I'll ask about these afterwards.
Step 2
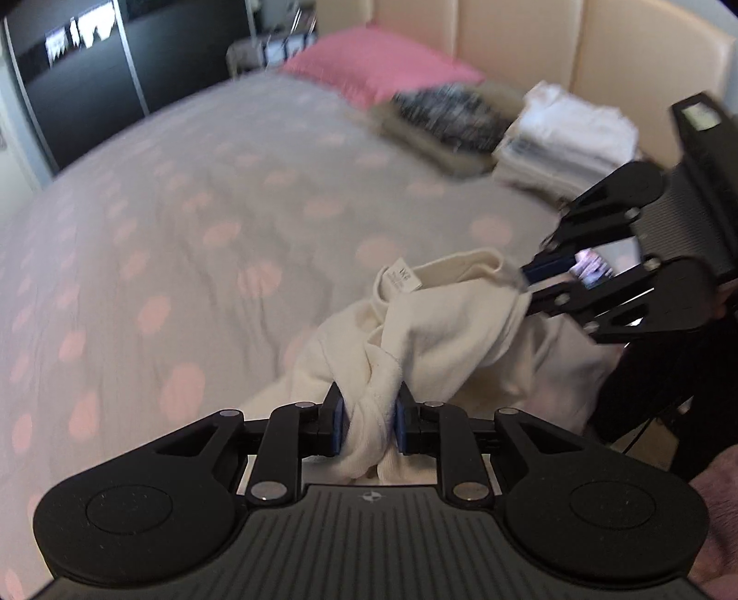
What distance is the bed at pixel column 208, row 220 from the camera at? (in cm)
The z-distance from the camera to the bed at pixel column 208, row 220 is 55.6 cm.
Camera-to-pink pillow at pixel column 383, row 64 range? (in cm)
In camera coordinates, the pink pillow at pixel column 383, row 64 has a depth of 87.1 cm.
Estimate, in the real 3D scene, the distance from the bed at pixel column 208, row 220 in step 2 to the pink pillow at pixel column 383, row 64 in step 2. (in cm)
The Euclidean distance from the bed at pixel column 208, row 220 in step 2 to the pink pillow at pixel column 383, row 64 in step 2 measures 75.2 cm.
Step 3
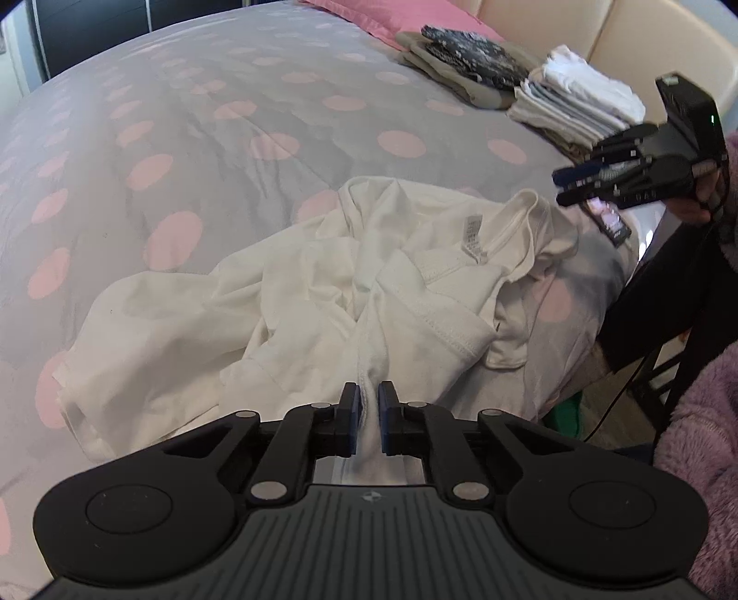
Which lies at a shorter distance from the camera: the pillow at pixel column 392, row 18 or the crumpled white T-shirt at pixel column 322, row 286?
Depth-wise, of the pillow at pixel column 392, row 18 and the crumpled white T-shirt at pixel column 322, row 286, the nearer is the crumpled white T-shirt.
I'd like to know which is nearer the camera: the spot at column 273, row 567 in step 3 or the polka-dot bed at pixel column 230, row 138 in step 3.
Between the spot at column 273, row 567 in step 3 and the polka-dot bed at pixel column 230, row 138 in step 3, the one more in the foreground is the spot at column 273, row 567 in step 3.
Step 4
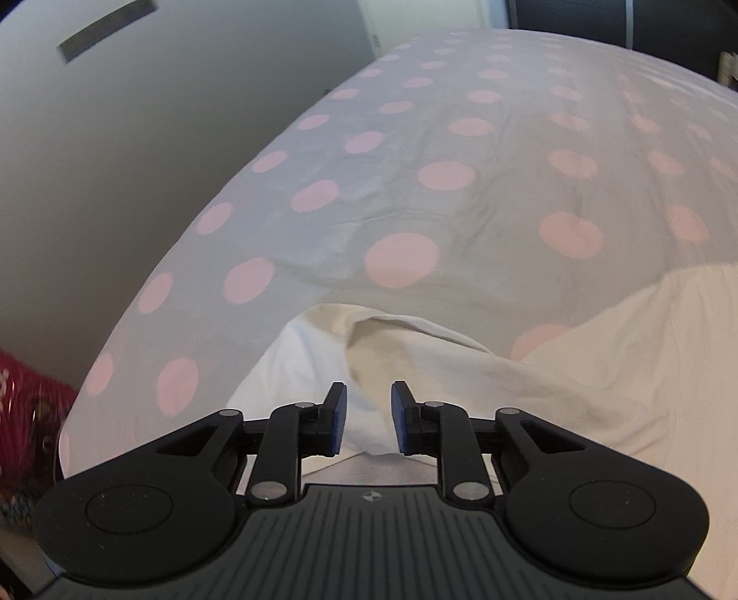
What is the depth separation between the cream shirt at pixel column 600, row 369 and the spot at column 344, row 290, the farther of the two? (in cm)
The depth of the spot at column 344, row 290 exceeds that of the cream shirt at pixel column 600, row 369 by 10.9 cm.
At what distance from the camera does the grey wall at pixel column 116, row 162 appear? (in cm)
Seen from the camera, the grey wall at pixel column 116, row 162 lies at a depth of 92.2 cm.
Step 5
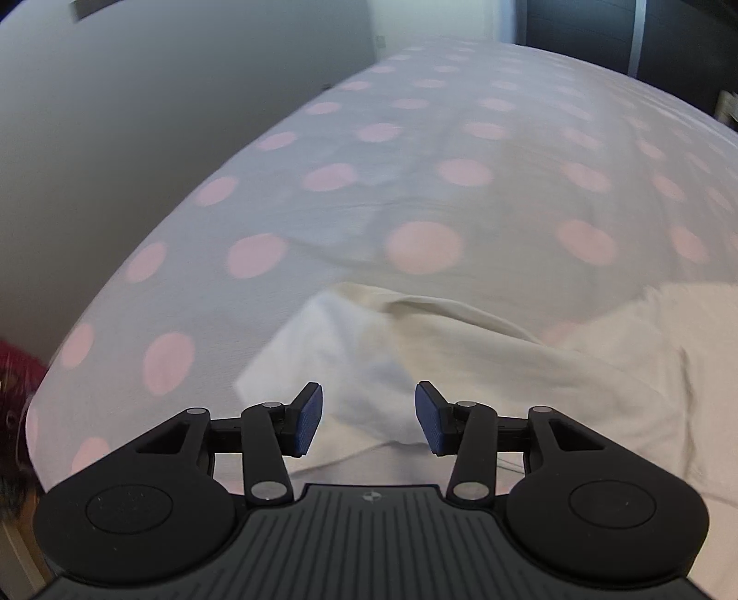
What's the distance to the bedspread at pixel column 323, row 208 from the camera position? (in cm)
The distance from the camera to the bedspread at pixel column 323, row 208 is 39.7 cm.
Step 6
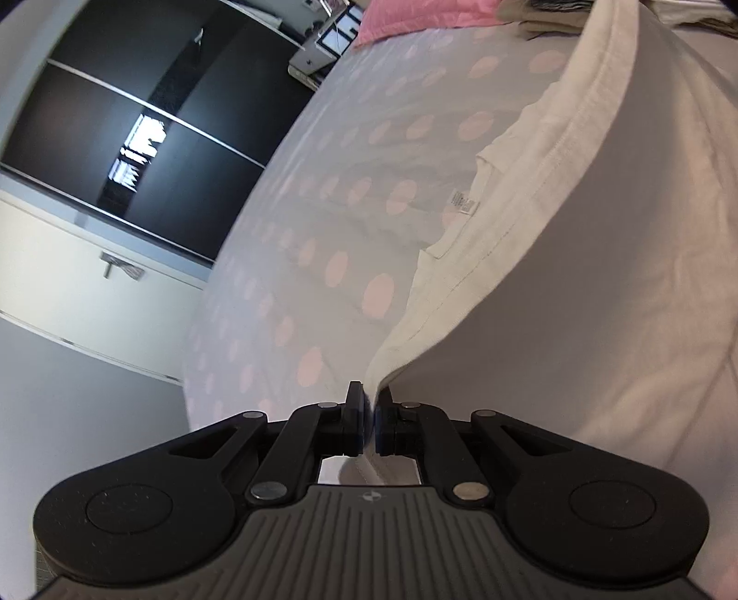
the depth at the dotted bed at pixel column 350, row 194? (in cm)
The dotted bed at pixel column 350, row 194 lies at roughly 67.8 cm from the camera.
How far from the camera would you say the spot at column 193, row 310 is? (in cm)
The spot at column 193, row 310 is at a depth of 227.0 cm.
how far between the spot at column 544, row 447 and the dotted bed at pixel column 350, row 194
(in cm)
The direct distance between the spot at column 544, row 447 and the dotted bed at pixel column 350, row 194 works out to 66.4 cm.
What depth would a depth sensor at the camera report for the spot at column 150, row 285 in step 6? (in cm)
The spot at column 150, row 285 in step 6 lies at roughly 203.4 cm from the camera.
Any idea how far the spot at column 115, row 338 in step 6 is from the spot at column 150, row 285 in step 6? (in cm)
Straight-line distance, the spot at column 115, row 338 in step 6 to the spot at column 150, row 285 in step 6: 50.1 cm.
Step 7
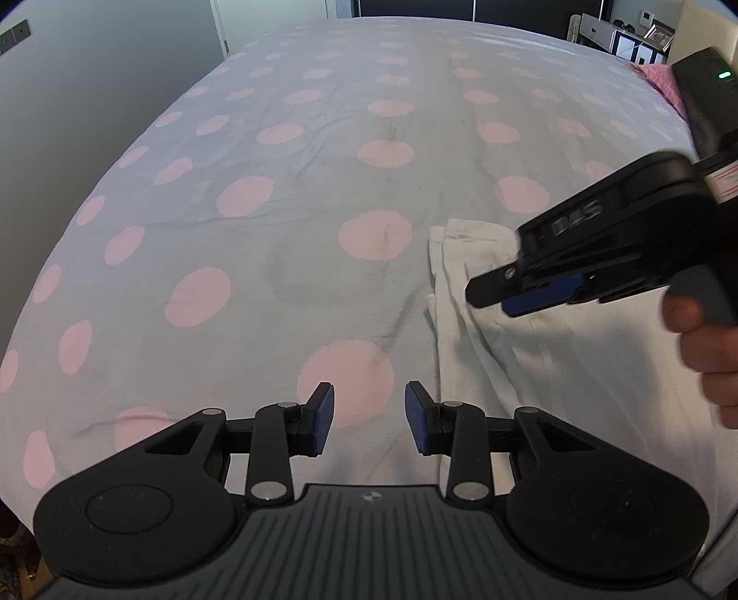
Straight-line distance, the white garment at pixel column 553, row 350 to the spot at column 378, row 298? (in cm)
Straight-line distance, the white garment at pixel column 553, row 350 to the spot at column 378, row 298: 15.7 cm.
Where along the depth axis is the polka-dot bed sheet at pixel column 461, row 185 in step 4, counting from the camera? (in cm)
The distance from the camera to the polka-dot bed sheet at pixel column 461, row 185 in step 4 is 39.6 cm.
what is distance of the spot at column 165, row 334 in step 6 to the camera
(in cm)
Measured from the camera, the spot at column 165, row 334 in step 6 is 221.8 cm away.
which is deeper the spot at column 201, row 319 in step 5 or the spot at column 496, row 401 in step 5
Ranking the spot at column 201, row 319 in step 5 and the spot at column 496, row 401 in step 5 by depth, the farther comes out as the spot at column 201, row 319 in step 5.
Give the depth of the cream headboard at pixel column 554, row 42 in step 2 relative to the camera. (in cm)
The depth of the cream headboard at pixel column 554, row 42 in step 2 is 71.4 cm.
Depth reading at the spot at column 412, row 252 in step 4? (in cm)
In camera coordinates, the spot at column 412, row 252 in step 4 has a depth of 34.9 cm.
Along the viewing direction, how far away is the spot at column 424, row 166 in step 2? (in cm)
The range from the camera to the spot at column 424, row 166 in step 2 is 62.5 cm.
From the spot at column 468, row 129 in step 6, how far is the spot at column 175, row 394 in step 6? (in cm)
Measured point to point, the spot at column 468, row 129 in step 6 and the spot at column 175, row 394 in step 6 are 257.1 cm apart.
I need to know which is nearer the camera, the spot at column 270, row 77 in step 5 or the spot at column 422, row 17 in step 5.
Between the spot at column 422, row 17 in step 5 and the spot at column 270, row 77 in step 5, the nearer to the camera turns out to be the spot at column 270, row 77 in step 5.
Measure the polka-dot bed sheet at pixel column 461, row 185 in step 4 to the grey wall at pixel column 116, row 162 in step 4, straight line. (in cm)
The segment joining the polka-dot bed sheet at pixel column 461, row 185 in step 4 and the grey wall at pixel column 116, row 162 in step 4 has a length of 123.5 cm.
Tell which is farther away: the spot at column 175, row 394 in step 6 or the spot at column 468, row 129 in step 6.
Looking at the spot at column 175, row 394 in step 6 and the spot at column 468, row 129 in step 6, the one further back is the spot at column 175, row 394 in step 6.
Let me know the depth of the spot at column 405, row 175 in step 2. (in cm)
Measured from the camera, the spot at column 405, row 175 in step 2 is 60.7 cm away.
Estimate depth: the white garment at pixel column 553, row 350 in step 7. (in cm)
Seen from the camera, the white garment at pixel column 553, row 350 in step 7 lies at a depth of 26.0 cm.
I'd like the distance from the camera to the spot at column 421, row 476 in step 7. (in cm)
By my estimate, the spot at column 421, row 476 in step 7 is 22.1 cm from the camera.
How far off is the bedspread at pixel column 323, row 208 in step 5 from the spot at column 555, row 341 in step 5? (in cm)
Between the spot at column 555, row 341 in step 5 and the bedspread at pixel column 323, row 208 in step 5, the distance is 29.1 cm.
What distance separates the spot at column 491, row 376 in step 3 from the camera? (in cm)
The distance between the lens and the spot at column 491, row 376 in step 3 is 27.7 cm.
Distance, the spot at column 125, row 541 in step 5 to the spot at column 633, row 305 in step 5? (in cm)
The distance from the spot at column 125, row 541 in step 5 to the spot at column 633, row 305 in step 5 is 38.4 cm.
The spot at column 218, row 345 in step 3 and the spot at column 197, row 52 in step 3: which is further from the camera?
Measured from the camera, the farther of the spot at column 218, row 345 in step 3 and the spot at column 197, row 52 in step 3 is the spot at column 197, row 52 in step 3.
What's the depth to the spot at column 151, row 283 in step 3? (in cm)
The camera sees the spot at column 151, row 283 in step 3 at a depth of 23.0 cm.
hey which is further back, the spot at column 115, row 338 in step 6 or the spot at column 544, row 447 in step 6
Between the spot at column 115, row 338 in step 6 and the spot at column 544, row 447 in step 6, the greater distance from the camera belongs to the spot at column 115, row 338 in step 6.
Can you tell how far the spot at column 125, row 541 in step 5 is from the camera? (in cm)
The photo places the spot at column 125, row 541 in step 5 at a depth of 3.8 cm.
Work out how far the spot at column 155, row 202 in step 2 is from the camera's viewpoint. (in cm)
Measured from the camera, the spot at column 155, row 202 in step 2 is 62.5 cm away.
